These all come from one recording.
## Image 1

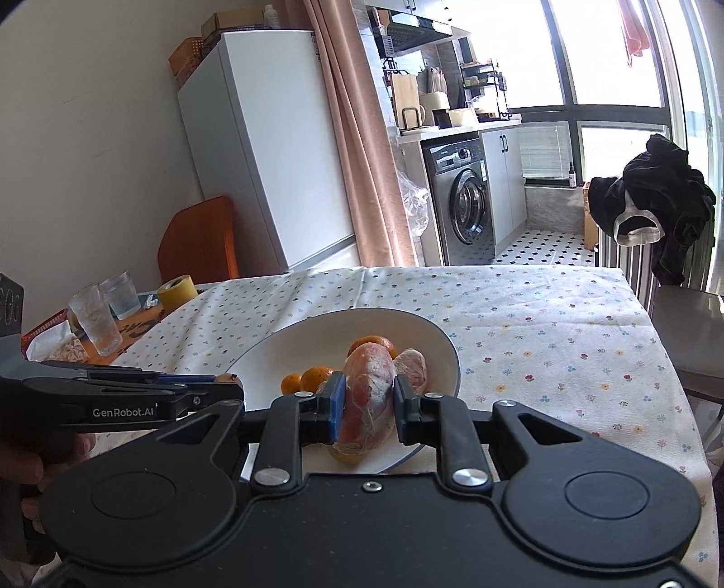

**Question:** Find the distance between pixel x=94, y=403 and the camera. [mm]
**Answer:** 109 mm.

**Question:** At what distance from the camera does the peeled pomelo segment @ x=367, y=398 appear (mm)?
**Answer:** 125 mm.

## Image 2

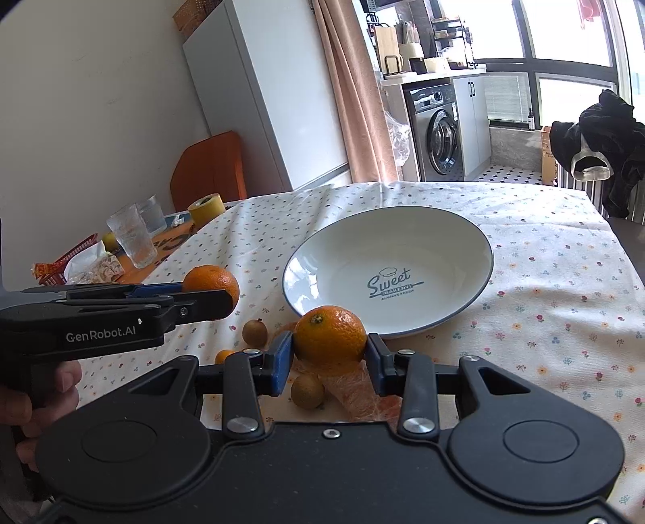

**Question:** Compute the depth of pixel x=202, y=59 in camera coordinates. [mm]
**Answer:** 1014 mm.

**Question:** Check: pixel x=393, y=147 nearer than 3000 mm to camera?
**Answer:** Yes.

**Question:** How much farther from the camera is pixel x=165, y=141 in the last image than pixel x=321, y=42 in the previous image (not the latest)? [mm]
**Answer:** 198 mm.

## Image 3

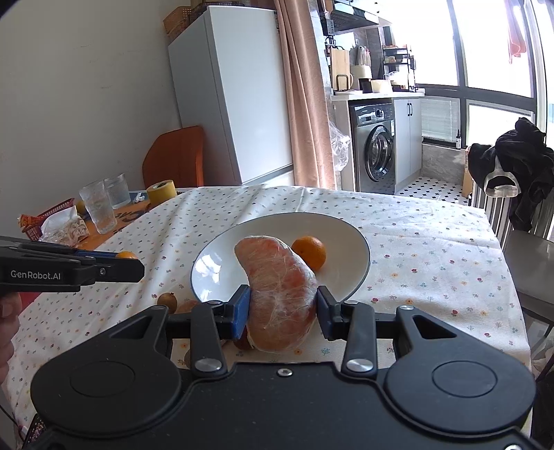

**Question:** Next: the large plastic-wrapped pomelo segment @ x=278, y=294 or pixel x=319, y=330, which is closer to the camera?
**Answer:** The large plastic-wrapped pomelo segment @ x=278, y=294.

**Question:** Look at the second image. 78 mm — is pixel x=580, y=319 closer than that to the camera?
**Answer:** No.

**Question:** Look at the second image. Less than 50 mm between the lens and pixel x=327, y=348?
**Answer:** No.

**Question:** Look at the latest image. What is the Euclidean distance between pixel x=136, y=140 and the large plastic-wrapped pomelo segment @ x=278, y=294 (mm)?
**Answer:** 1479 mm.

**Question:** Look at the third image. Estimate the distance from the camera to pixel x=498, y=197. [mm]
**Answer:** 835 mm.

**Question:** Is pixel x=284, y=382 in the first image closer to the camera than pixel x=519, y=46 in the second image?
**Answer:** Yes.

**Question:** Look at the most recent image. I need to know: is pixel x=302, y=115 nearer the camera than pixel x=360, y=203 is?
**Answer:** No.

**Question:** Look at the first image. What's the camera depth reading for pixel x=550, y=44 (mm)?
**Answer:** 1745 mm.

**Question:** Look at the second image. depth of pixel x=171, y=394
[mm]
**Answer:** 65 mm.

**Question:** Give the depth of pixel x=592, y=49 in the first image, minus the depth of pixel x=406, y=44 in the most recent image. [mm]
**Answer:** -446 mm.

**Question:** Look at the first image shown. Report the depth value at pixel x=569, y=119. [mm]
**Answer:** 1972 mm.

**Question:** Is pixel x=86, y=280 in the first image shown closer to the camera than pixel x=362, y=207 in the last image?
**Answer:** No.

